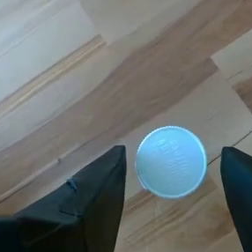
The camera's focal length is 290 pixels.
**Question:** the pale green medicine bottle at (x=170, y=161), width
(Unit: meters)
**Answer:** 0.027

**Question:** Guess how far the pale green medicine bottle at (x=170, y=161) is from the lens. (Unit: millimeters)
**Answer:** 105

